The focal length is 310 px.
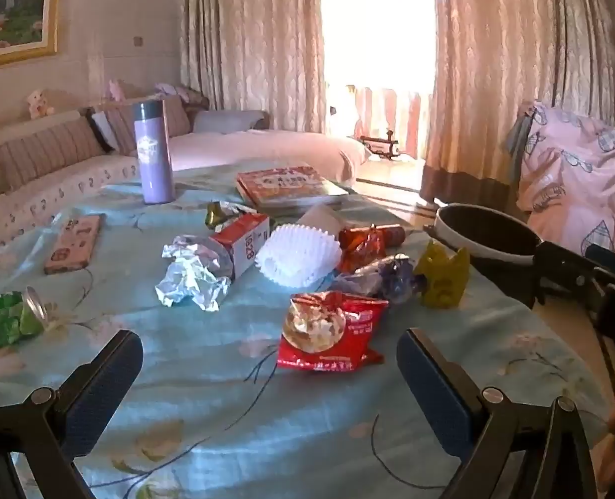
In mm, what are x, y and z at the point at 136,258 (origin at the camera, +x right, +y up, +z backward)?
(-220, -12, -355)

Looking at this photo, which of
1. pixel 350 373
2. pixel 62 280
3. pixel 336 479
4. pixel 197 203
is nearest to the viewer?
pixel 336 479

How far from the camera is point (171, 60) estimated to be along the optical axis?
2262 millimetres

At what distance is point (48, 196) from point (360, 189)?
197.9cm

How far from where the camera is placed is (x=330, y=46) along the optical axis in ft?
9.383

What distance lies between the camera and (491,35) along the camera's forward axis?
4.497 ft

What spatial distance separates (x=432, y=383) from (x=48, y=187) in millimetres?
1607

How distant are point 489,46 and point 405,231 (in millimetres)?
1934

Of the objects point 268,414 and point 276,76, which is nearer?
point 268,414

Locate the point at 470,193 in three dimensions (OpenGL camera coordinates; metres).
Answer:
(1.150, 0.377, -1.911)

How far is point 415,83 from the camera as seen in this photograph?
2791mm

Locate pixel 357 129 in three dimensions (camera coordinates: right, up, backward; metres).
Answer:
(0.617, 1.411, -3.444)

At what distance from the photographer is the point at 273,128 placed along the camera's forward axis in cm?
231.3

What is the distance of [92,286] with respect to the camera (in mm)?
296

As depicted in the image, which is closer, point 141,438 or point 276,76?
point 141,438

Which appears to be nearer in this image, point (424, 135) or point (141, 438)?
point (141, 438)

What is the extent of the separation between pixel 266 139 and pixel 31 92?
1691 mm

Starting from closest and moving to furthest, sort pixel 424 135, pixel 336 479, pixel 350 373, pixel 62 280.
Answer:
pixel 336 479 < pixel 350 373 < pixel 62 280 < pixel 424 135

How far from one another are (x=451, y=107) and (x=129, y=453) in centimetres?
215.1

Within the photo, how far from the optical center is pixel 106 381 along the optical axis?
0.068m

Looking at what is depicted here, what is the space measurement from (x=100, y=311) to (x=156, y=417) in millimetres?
151

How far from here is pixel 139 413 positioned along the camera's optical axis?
0.565 feet

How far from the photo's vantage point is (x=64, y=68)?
4.536 ft
